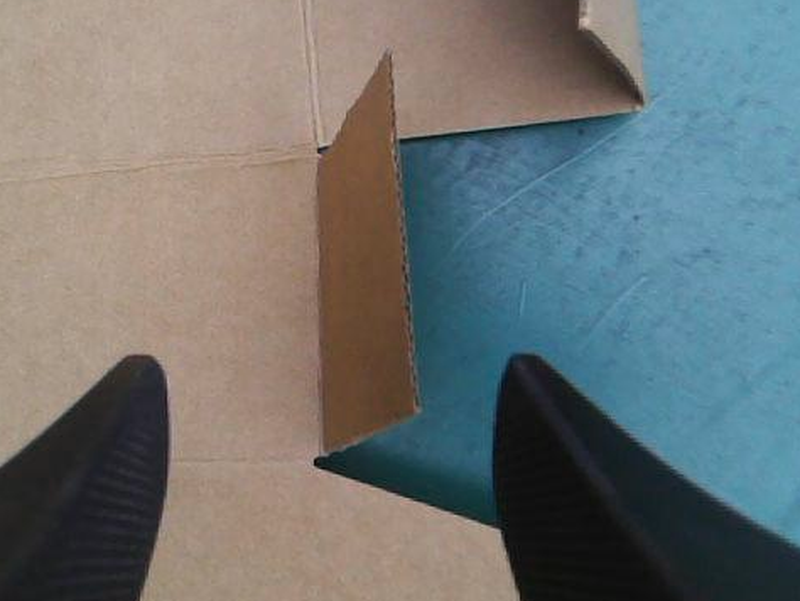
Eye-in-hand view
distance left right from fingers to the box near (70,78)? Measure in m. Maybe 0.09 metres to the left.
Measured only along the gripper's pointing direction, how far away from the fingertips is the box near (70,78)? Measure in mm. Approximately 195 millimetres.
